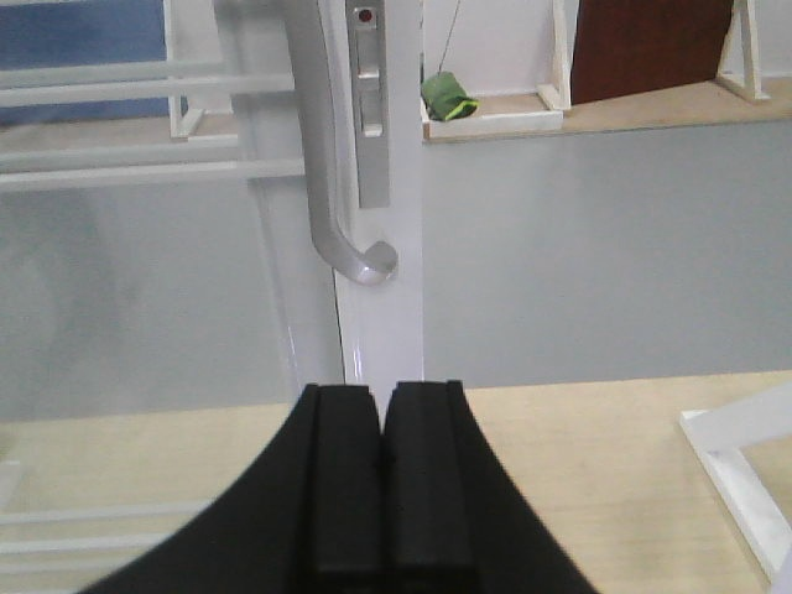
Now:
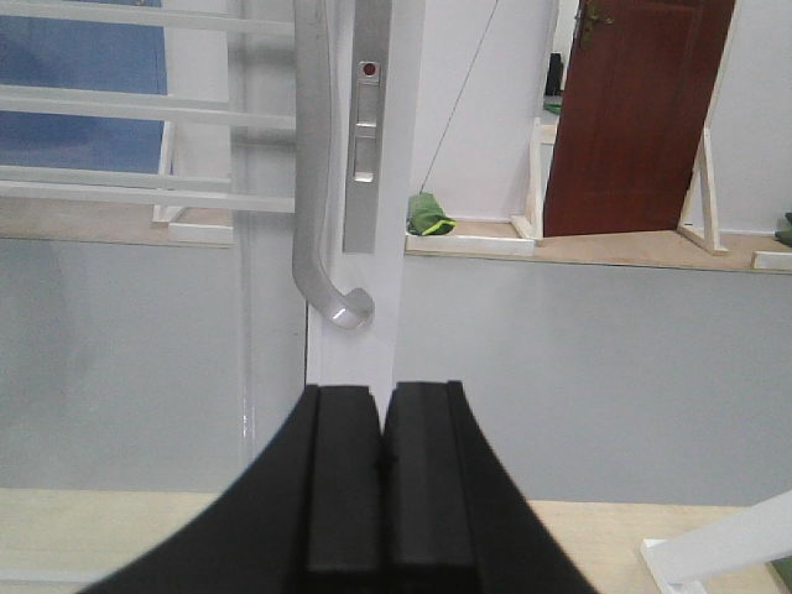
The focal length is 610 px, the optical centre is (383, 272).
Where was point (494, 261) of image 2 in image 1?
[521, 139]
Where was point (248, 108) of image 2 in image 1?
[244, 68]
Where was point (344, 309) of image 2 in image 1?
[367, 268]
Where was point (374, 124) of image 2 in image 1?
[377, 74]
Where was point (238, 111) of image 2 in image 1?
[234, 75]
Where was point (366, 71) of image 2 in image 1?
[362, 18]
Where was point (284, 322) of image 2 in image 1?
[310, 279]
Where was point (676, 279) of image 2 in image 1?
[715, 136]
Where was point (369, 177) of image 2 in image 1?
[378, 129]
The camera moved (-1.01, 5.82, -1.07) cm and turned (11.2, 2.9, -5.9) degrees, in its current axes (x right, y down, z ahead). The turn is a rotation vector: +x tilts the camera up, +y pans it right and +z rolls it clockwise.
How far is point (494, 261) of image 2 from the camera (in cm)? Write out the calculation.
Match in image 1: (521, 139)
Lens distortion: small
Corrected for the turn = (521, 139) rotated by (-11.2, -2.9, 5.9) degrees = (493, 274)
Parallax in y = 274 - 261 = 13 px
Pixels from centre = 274 - 272 = 2 px
Depth = (focal length * move down - pixels from centre * move ahead) / parallax = (610 * 5.82 - 2 * (-1.07)) / 13 = (3550.2 - (-2.14)) / 13 = 3552.34 / 13 = 273.3 cm
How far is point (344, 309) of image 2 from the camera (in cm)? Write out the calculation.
Match in image 1: (367, 268)
Lens distortion: small
Corrected for the turn = (367, 268) rotated by (-11.2, -2.9, 5.9) degrees = (330, 385)
Parallax in y = 385 - 309 = 76 px
Pixels from centre = 385 - 272 = 113 px
Depth = (focal length * move down - pixels from centre * move ahead) / parallax = (610 * 5.82 - 113 * (-1.07)) / 76 = (3550.2 - (-120.91)) / 76 = 3671.11 / 76 = 48.3 cm
